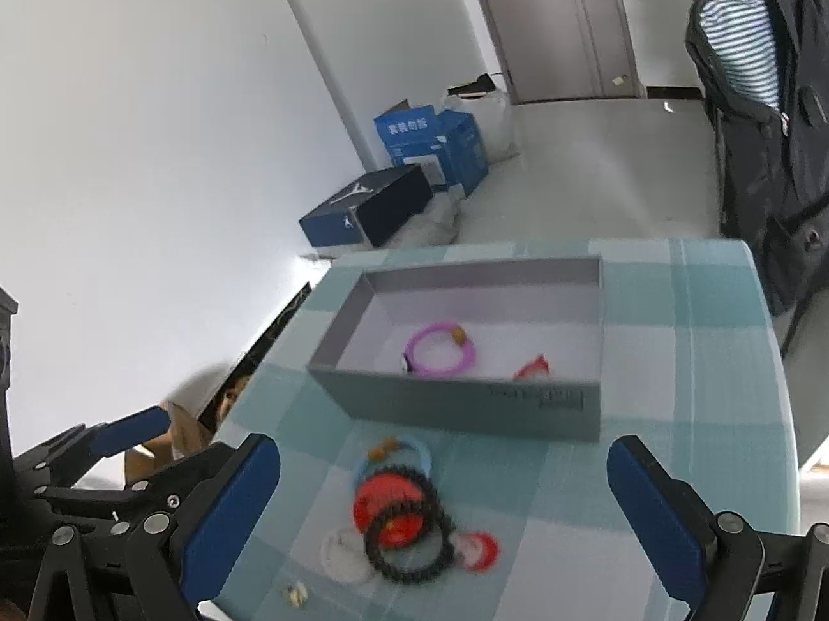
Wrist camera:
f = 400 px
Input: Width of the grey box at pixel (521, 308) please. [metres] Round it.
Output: It's about 0.11 metres across.
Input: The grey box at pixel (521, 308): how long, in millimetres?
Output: Around 193 millimetres long.
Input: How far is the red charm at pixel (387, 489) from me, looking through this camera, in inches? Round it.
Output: The depth is 8 inches.
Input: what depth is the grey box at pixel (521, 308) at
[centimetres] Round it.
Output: It's 28 centimetres away.
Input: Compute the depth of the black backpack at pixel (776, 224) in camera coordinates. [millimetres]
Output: Maybe 304 millimetres.
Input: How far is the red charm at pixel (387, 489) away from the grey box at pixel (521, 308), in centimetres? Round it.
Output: My estimate is 16 centimetres.
